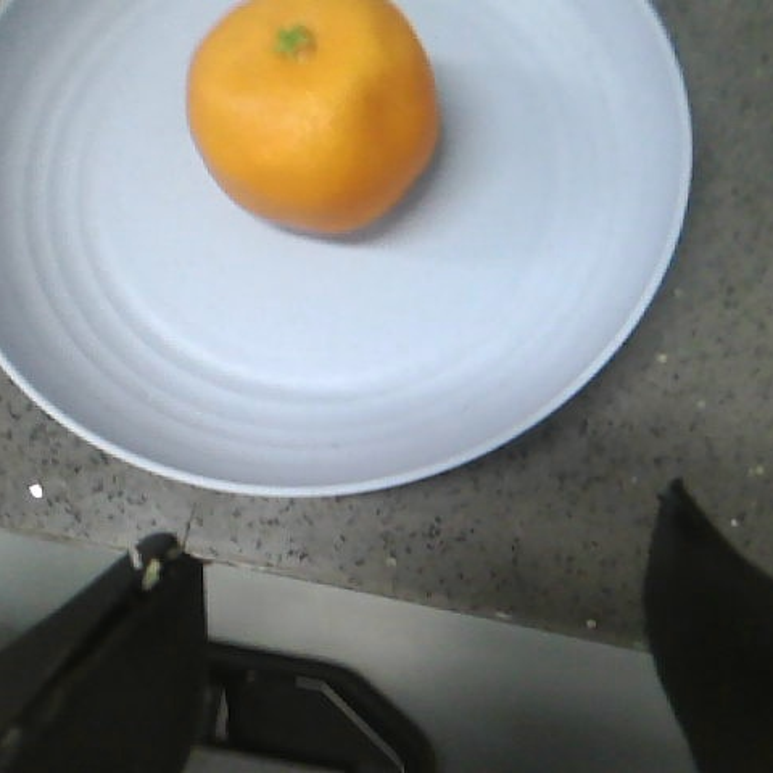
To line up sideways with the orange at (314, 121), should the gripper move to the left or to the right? left
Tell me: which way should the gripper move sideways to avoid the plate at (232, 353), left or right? right
